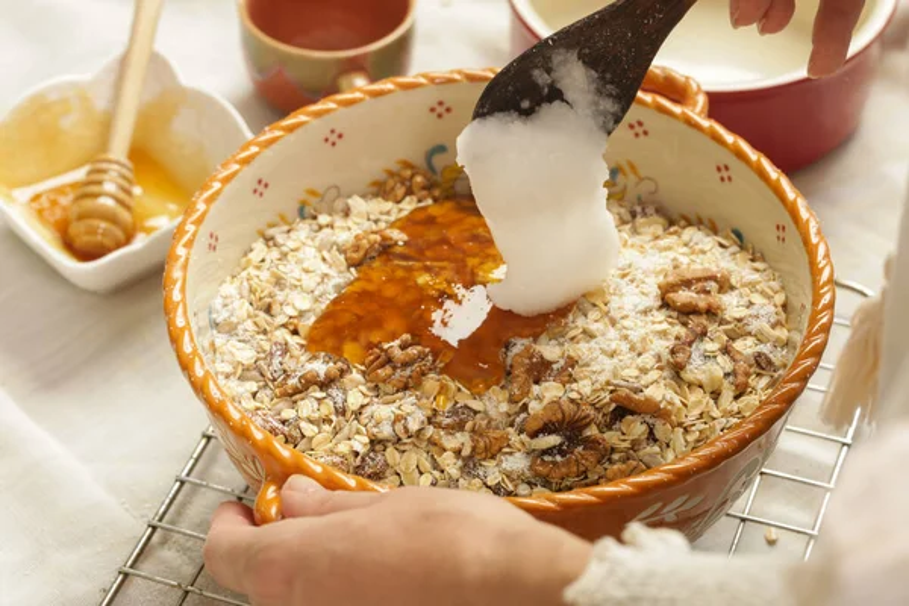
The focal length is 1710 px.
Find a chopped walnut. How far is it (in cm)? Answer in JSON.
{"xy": [312, 376], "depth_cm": 64.7}
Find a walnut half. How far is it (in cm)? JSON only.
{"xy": [571, 459], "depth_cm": 61.9}
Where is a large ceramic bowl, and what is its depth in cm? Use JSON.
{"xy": [429, 138], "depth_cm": 74.0}
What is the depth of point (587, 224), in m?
0.653
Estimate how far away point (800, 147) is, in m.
0.824
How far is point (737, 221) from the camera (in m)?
0.704
